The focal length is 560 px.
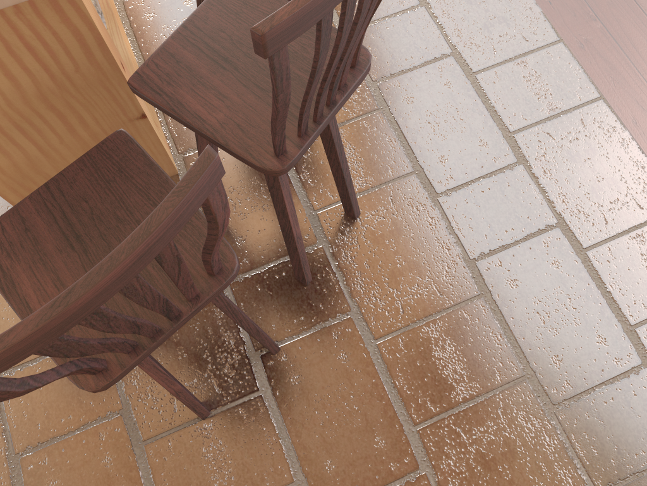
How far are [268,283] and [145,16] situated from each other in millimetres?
1303

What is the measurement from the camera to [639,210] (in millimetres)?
2042

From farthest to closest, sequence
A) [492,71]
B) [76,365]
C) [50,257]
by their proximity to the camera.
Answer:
[492,71] > [50,257] > [76,365]

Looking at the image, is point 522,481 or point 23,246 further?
point 522,481

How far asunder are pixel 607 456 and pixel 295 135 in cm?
143

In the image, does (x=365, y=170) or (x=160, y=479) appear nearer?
(x=160, y=479)

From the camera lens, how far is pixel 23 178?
70.1 inches

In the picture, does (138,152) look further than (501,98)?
No

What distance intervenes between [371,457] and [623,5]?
2.10 metres

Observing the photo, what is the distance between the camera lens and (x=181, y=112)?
121cm

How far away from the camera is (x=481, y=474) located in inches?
68.7

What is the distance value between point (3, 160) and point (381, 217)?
4.06ft

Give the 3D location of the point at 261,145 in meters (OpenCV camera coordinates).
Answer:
(-0.13, -0.20, 1.18)

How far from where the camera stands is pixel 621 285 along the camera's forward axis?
6.38 feet

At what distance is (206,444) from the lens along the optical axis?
1788 millimetres

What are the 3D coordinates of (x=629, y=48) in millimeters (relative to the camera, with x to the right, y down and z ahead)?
(1249, -793, 2286)

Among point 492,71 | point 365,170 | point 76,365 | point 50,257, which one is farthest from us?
point 492,71

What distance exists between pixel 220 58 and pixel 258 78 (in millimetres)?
102

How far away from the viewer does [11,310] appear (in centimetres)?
195

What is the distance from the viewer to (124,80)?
1579 mm

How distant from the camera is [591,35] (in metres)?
2.31

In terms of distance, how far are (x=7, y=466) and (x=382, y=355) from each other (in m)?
1.24

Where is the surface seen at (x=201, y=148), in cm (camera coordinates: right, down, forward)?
(-34, -26, 154)
